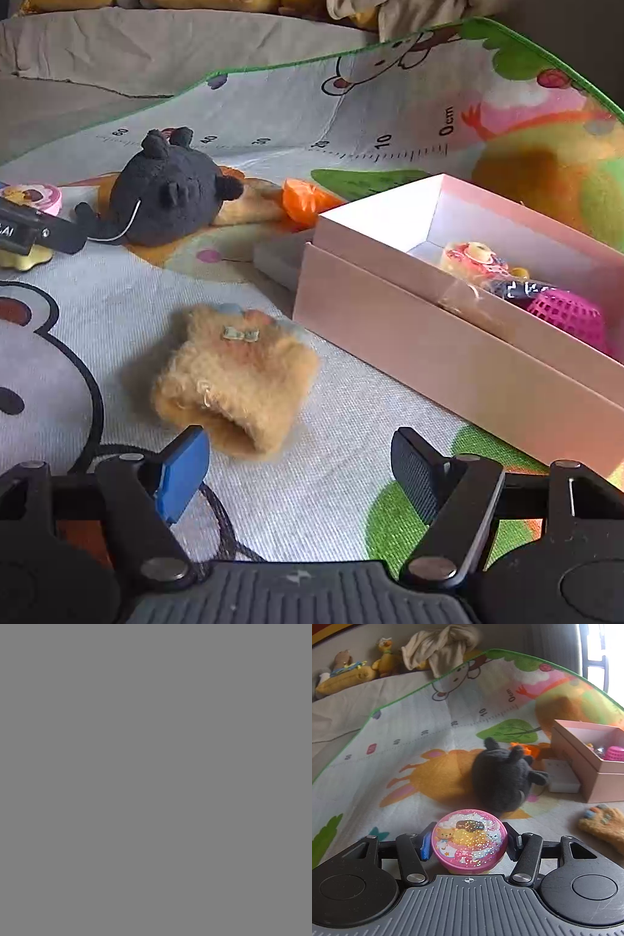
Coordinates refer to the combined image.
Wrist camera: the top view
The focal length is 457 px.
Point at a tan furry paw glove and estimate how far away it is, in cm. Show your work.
Pixel: (235, 381)
Endpoints: (172, 351), (303, 407)
Apparent size = sqrt((303 - 172)^2 + (407 - 351)^2) = 142 px
Actual size ≈ 6.0 cm
Depth = focal length * actual size / apparent size = 457 * 6.0 / 142 = 19.3 cm
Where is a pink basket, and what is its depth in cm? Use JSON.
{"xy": [568, 308], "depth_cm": 26.1}
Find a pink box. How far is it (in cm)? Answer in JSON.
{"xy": [475, 336], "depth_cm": 19.4}
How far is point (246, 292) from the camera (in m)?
0.28
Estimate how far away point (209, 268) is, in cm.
29.5
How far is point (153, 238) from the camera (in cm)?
28.9
